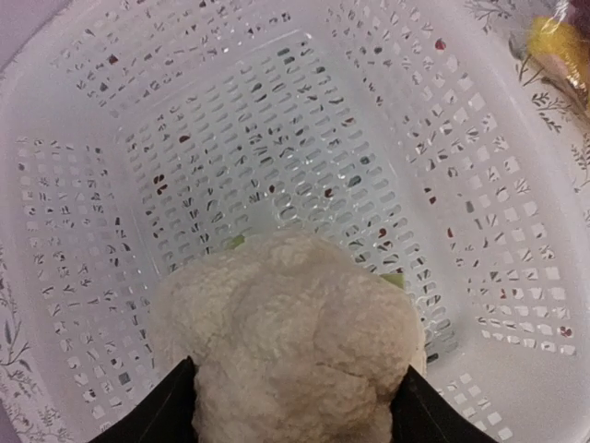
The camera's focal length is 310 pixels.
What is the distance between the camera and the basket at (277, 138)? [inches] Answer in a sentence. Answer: Its depth is about 8.6 inches.
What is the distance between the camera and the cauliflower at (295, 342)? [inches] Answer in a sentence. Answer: Its depth is about 3.0 inches.
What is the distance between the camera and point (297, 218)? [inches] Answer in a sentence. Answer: Its depth is about 8.2 inches.
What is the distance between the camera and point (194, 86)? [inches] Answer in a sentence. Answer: Its depth is about 9.0 inches.
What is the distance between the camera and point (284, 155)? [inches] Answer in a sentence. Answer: Its depth is about 8.5 inches.
